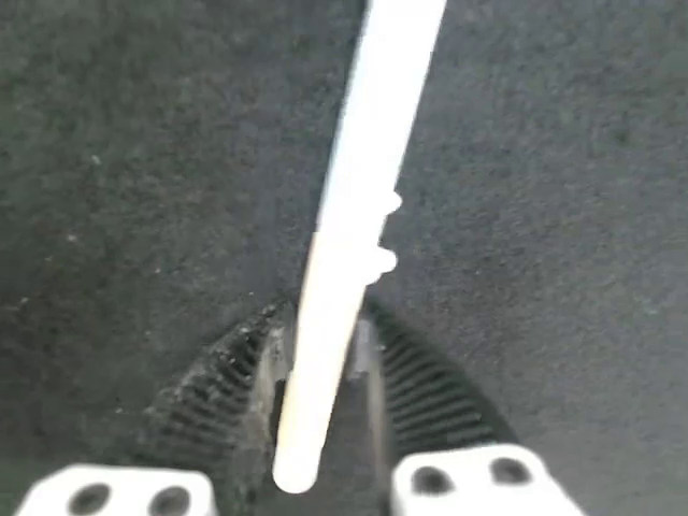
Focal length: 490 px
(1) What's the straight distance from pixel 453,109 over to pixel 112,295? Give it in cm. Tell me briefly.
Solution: Pixel 453,109 and pixel 112,295 are 8.6 cm apart.
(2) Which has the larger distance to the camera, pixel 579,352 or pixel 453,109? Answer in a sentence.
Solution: Between pixel 453,109 and pixel 579,352, the one that lies farther from the camera is pixel 579,352.
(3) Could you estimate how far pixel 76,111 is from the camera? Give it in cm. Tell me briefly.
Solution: The camera depth at pixel 76,111 is 9.6 cm.
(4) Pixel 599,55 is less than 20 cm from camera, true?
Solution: Yes
